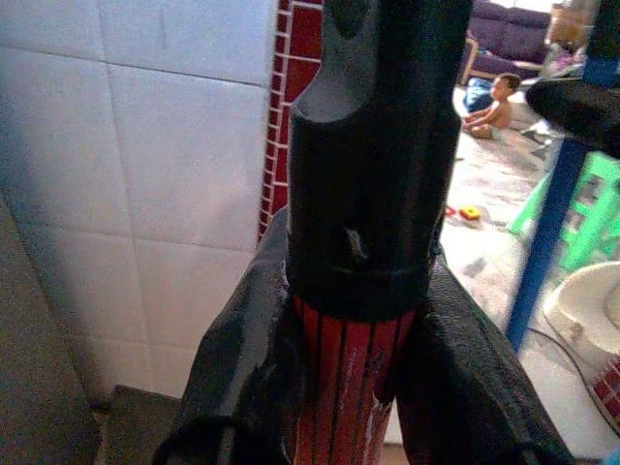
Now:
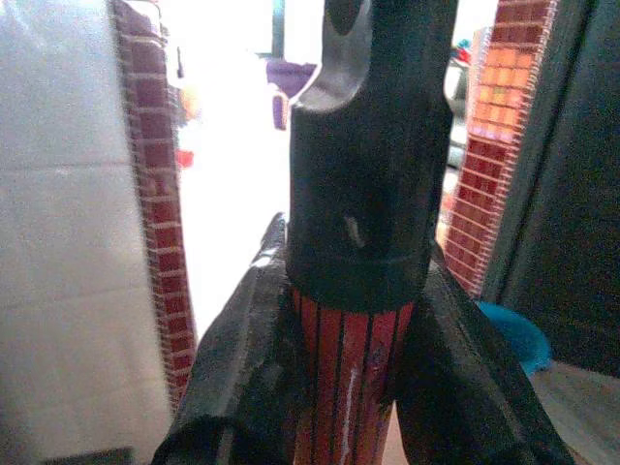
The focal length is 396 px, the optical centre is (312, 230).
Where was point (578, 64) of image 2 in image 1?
out of view
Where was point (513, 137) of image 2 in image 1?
out of view
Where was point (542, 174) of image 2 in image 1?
out of view
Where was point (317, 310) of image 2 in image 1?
on the gripper
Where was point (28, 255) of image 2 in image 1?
[125, 174]
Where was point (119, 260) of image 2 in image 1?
[231, 210]
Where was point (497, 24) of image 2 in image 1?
out of view
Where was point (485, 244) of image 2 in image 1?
out of view
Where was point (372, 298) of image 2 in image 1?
on the gripper
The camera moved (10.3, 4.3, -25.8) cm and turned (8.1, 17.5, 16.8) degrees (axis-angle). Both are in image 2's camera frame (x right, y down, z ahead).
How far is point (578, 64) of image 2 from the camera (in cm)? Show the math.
Match in image 1: out of view, so can't triangulate
Depth ≈ 99.5 cm
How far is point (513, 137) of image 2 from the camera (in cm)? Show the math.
Match in image 1: out of view, so can't triangulate
Depth ≈ 107.1 cm
